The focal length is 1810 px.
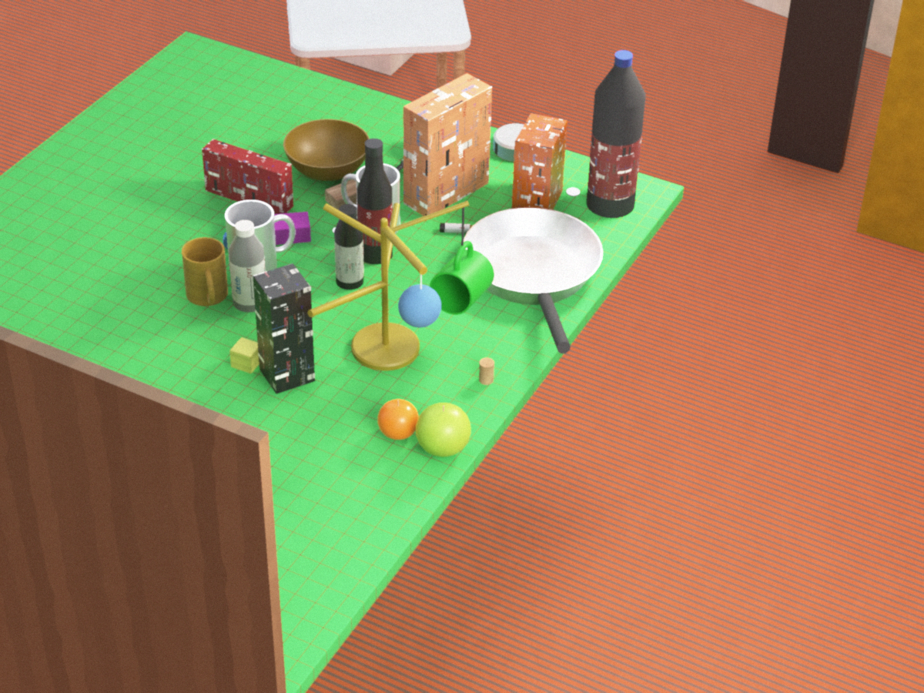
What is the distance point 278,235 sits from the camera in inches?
123.59

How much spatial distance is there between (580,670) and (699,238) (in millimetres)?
1442

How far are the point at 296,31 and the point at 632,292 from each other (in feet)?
3.401

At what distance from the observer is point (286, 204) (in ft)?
10.542

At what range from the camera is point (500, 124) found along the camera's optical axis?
4.934m

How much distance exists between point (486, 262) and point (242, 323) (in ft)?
1.398

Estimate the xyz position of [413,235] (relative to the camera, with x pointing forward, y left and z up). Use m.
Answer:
(3.182, 0.086, 0.196)

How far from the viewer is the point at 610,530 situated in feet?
12.397

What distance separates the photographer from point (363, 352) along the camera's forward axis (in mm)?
2918

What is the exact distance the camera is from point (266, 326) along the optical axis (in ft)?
9.169

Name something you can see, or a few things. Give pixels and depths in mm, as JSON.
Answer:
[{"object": "bottle", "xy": [373, 199], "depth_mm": 3027}]

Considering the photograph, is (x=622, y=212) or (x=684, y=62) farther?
(x=684, y=62)

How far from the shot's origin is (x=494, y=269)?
10.186 ft

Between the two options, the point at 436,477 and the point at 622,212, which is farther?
the point at 622,212

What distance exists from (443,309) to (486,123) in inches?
18.93

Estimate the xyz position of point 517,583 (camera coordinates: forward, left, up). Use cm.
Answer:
(366.1, -11.3, -48.0)

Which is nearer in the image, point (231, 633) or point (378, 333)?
point (231, 633)

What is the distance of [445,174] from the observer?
319.5 cm
